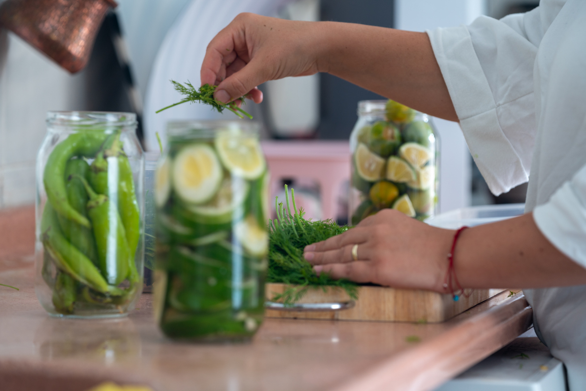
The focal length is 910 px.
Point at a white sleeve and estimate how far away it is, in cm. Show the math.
Location: (494, 91)
Edges: (487, 18), (504, 191)
Size in pixels = √((504 − 487)² + (191 − 18)²) = 174 px
Real size ≈ 18.5 cm
Depth = focal length × real size ÷ size in pixels = 910 × 18.5 ÷ 174 = 96.8 cm
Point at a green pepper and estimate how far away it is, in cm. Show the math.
Location: (124, 189)
Edges: (106, 143), (133, 260)
Size in pixels = √((133 − 106)² + (260 − 143)²) = 120 px
Real size ≈ 9.9 cm
Depth = focal length × real size ÷ size in pixels = 910 × 9.9 ÷ 120 = 75.1 cm
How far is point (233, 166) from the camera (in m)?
0.632
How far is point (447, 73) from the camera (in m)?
0.975
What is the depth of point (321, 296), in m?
0.757
